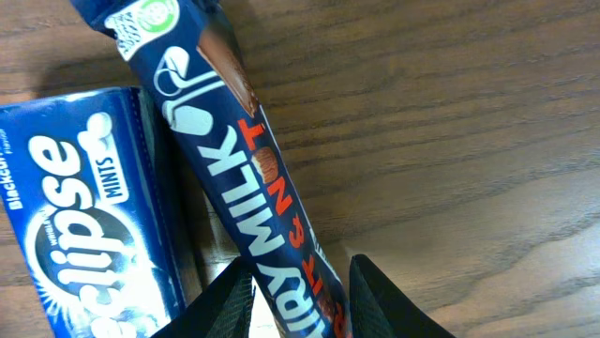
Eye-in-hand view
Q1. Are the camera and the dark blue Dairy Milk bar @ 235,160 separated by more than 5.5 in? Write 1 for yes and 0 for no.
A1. 0

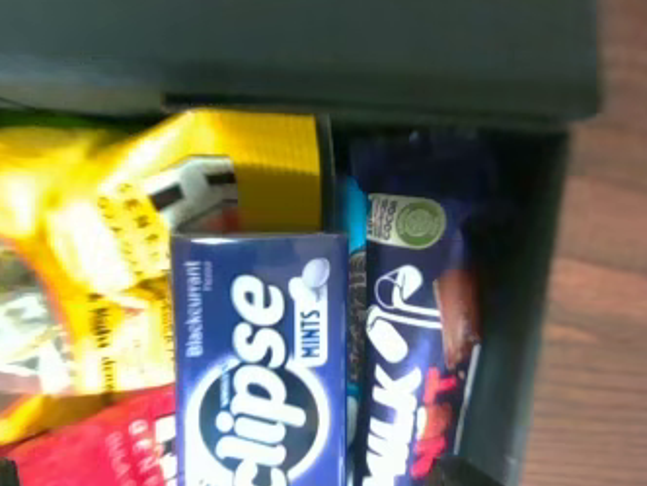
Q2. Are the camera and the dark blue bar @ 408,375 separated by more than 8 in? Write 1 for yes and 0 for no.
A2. 0

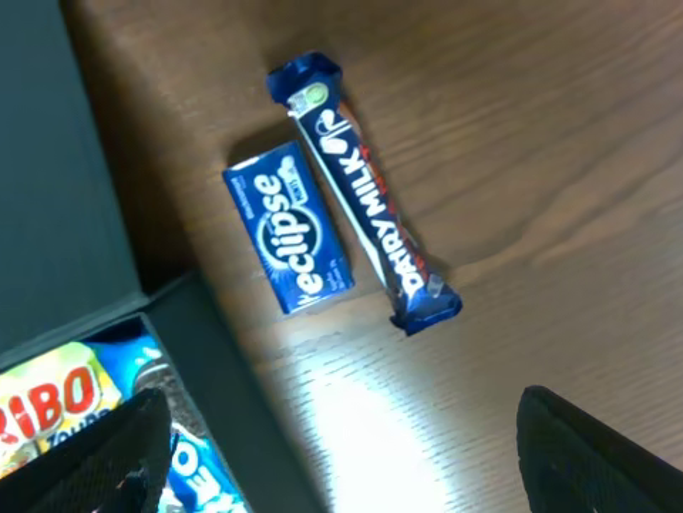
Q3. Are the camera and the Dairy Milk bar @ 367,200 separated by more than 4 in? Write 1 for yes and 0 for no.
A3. 1

